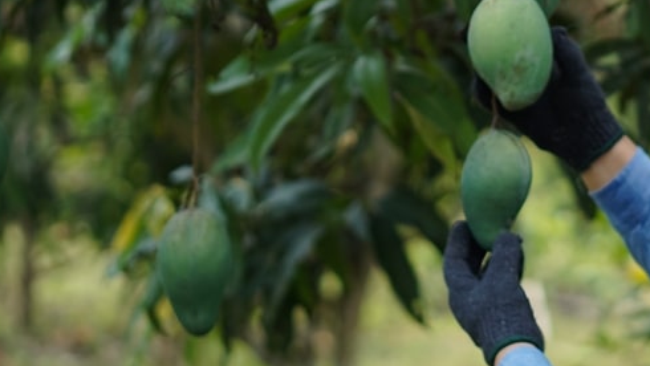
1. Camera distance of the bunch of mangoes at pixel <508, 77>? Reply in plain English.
The distance from the camera to the bunch of mangoes at pixel <508, 77> is 1.79 metres.
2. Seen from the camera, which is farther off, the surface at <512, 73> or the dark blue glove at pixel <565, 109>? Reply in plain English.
Of the surface at <512, 73> and the dark blue glove at pixel <565, 109>, the more remote from the camera is the dark blue glove at pixel <565, 109>.
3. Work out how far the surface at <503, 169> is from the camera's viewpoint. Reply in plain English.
The z-distance from the camera to the surface at <503, 169> is 1.84 metres.
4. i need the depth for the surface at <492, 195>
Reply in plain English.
Along the camera's viewing axis, the surface at <492, 195> is 1.85 metres out.
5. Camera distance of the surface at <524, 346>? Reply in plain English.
In camera coordinates, the surface at <524, 346> has a depth of 1.80 metres.
